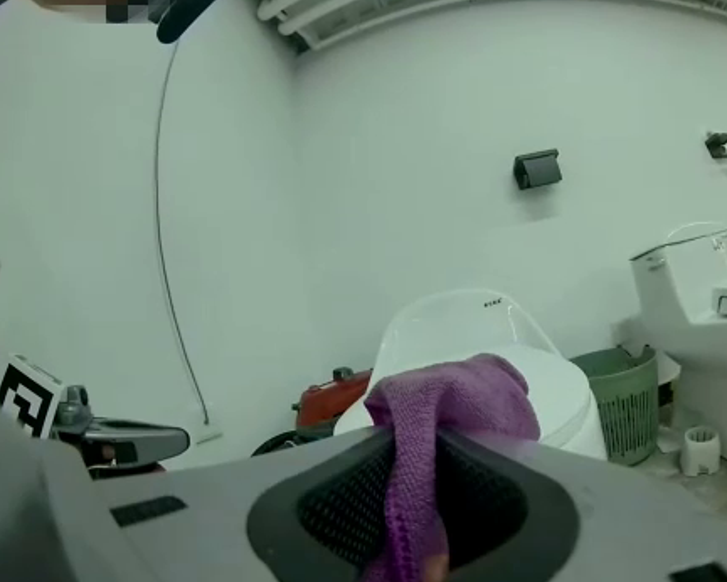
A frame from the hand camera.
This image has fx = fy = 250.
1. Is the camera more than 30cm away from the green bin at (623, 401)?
Yes.
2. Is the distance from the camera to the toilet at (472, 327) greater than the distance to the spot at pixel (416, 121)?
No.
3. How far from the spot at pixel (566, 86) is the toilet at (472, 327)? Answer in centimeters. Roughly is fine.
Roughly 133cm.
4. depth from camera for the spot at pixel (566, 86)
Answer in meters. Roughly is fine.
Estimated at 0.80m.
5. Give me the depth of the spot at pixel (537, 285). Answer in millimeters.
Looks like 821mm.
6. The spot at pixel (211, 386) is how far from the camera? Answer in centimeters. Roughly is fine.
Looks like 70cm.
